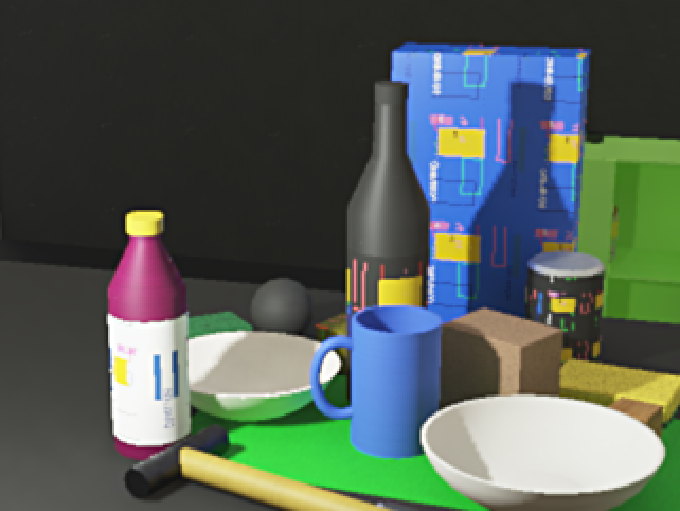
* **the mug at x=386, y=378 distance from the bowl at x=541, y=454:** 0.15m
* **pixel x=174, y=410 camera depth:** 1.22m
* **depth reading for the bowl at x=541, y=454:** 1.23m
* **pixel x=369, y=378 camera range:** 1.23m
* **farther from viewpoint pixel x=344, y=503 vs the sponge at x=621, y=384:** the sponge at x=621, y=384
